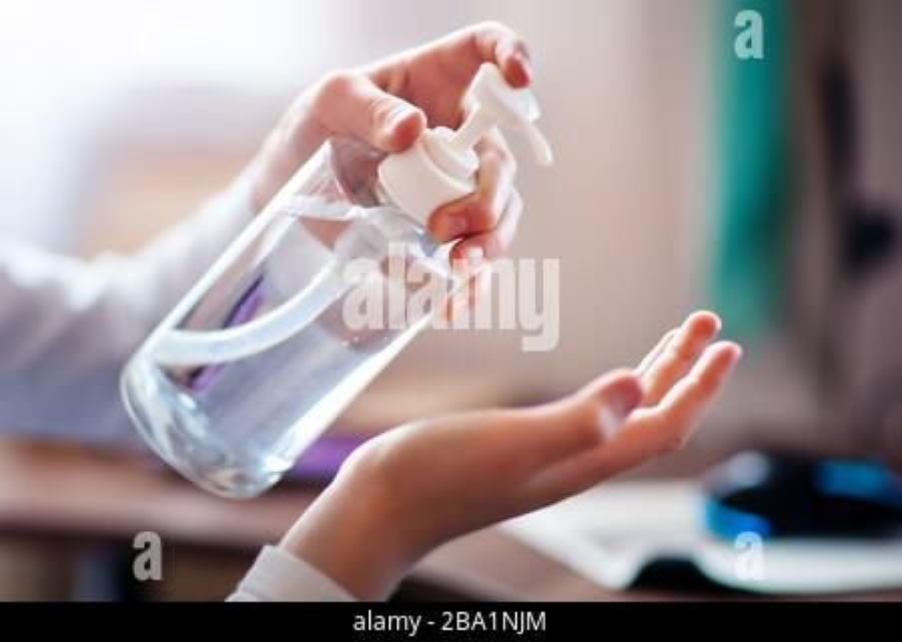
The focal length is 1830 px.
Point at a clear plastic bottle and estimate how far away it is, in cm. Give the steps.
Pixel: (303, 303)
Edge pixels: (167, 460), (504, 83)
Size in pixels = √((504 − 167)² + (460 − 83)²) = 506 px
True size ≈ 19.5 cm
Distance from the camera = focal length × true size / size in pixels = 1830 × 19.5 / 506 = 70.5 cm
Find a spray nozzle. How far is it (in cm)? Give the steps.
Pixel: (456, 151)
Edge pixels: (393, 199), (530, 93)
Size in pixels = √((530 − 393)² + (199 − 93)²) = 173 px
True size ≈ 6.0 cm
Distance from the camera = focal length × true size / size in pixels = 1830 × 6.0 / 173 = 63.5 cm
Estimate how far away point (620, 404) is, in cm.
58.4
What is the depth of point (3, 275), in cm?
85.8
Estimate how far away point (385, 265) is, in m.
0.695
